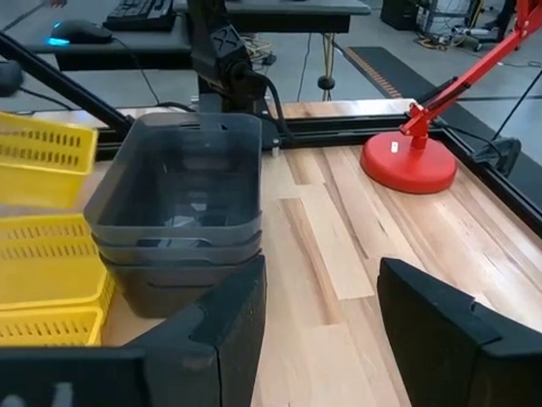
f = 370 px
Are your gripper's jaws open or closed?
Your gripper's jaws are open.

When you look at this picture and think about how far things are from the camera, which would you say is nearer, the lifted yellow basket at (12, 153) or point (398, 353)?
point (398, 353)

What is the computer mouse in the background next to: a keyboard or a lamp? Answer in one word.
Keyboard

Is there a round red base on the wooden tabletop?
Yes, a round red base is on the wooden tabletop.

